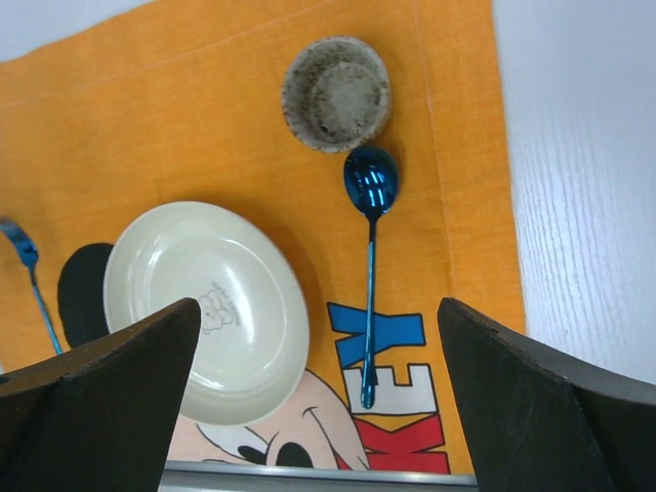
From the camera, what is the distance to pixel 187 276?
1.180ft

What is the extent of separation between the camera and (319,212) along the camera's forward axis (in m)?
0.313

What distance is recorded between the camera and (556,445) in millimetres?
74

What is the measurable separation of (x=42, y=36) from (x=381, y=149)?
0.341 m

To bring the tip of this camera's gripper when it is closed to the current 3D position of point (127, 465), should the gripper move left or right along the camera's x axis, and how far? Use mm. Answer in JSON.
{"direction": "left", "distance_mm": 44}

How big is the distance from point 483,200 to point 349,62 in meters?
0.134

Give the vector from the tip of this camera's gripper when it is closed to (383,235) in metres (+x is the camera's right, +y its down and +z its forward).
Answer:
(0.045, -0.031, 0.150)

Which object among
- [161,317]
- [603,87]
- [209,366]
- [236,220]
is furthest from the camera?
[209,366]

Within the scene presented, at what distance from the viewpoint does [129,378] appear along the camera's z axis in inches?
3.77

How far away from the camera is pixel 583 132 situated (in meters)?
0.250

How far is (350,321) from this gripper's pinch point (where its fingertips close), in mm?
177

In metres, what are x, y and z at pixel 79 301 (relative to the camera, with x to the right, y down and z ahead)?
(-0.257, 0.054, 0.411)

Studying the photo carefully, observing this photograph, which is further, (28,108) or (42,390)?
(28,108)

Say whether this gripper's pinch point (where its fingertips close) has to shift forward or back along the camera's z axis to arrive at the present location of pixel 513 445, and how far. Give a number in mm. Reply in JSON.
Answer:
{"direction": "back", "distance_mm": 58}

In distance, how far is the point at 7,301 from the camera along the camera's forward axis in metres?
0.447

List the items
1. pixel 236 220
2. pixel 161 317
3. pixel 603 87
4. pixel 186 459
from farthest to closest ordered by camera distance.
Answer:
1. pixel 186 459
2. pixel 236 220
3. pixel 603 87
4. pixel 161 317

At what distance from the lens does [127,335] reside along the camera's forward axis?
103 millimetres

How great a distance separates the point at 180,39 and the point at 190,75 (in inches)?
1.15

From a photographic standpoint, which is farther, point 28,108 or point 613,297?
point 28,108

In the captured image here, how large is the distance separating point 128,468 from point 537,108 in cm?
28.2

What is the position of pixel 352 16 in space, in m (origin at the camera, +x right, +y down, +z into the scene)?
(0.017, -0.163, 0.280)

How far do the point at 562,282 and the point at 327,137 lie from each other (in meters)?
0.192

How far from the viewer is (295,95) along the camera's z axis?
27.7 cm

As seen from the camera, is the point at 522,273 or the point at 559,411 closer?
the point at 559,411

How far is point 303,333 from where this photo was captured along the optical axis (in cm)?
32.4

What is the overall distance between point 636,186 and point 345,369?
0.239 metres

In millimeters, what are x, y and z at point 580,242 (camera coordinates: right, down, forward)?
(166, -5, 262)
